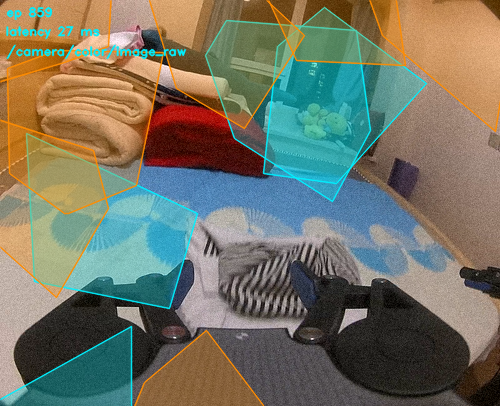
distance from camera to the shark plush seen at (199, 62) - 93.1 centimeters.
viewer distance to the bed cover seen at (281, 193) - 94.3 centimeters.
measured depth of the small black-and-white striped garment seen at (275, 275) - 44.0 centimeters.
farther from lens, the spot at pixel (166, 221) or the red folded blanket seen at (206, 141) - The red folded blanket seen at (206, 141).
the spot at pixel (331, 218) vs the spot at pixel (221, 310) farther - The spot at pixel (331, 218).
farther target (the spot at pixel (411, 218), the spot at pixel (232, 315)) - The spot at pixel (411, 218).
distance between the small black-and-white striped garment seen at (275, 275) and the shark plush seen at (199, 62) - 99.5 centimeters.
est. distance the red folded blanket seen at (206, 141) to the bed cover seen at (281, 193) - 37.3 centimeters.
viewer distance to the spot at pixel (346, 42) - 177.9 centimeters.
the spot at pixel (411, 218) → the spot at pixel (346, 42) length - 194.2 centimeters.
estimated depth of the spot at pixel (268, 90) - 100.9 centimeters.
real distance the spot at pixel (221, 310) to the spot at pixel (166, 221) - 31.8 centimeters.
